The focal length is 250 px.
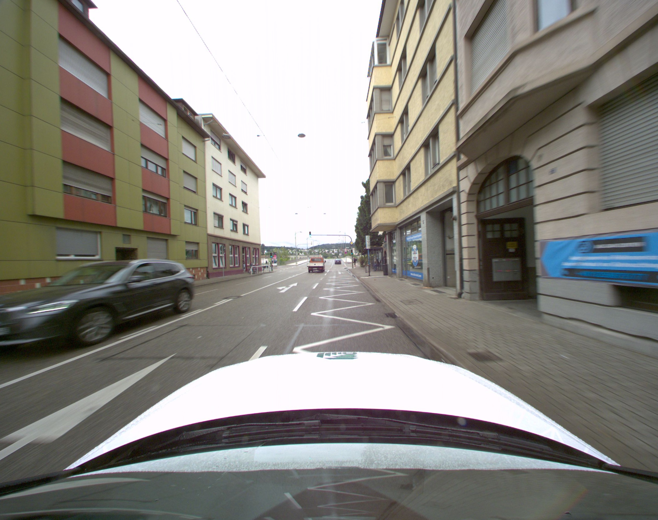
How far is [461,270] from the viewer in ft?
27.0

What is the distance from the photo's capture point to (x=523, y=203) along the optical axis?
5667 mm

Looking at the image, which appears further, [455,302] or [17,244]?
[17,244]

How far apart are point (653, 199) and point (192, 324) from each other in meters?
8.53

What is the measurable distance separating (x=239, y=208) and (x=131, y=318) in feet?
96.0

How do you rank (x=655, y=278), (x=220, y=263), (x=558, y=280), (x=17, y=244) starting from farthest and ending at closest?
(x=220, y=263)
(x=17, y=244)
(x=558, y=280)
(x=655, y=278)

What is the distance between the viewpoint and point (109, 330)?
5121 mm

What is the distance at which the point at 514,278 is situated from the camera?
7.61m

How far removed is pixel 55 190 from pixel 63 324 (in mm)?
10603

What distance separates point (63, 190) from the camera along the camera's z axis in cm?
1135

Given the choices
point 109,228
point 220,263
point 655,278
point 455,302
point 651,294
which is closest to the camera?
point 655,278

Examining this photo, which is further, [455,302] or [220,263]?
[220,263]

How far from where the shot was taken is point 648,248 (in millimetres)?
3218

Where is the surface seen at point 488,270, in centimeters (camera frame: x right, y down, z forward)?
(483, 36, 766)

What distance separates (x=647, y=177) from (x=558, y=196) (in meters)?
1.12

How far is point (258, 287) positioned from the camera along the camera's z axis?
572 inches

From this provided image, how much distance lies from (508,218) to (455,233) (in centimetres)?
155

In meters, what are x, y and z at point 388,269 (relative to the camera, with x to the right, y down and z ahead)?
(4.48, 0.91, 20.29)

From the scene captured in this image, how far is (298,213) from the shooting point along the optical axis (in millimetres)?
42335

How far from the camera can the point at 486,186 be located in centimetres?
728

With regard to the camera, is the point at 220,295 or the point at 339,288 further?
the point at 339,288

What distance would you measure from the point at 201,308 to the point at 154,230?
40.6 ft

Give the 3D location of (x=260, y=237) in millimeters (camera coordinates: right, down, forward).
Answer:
(-12266, -3542, 41193)
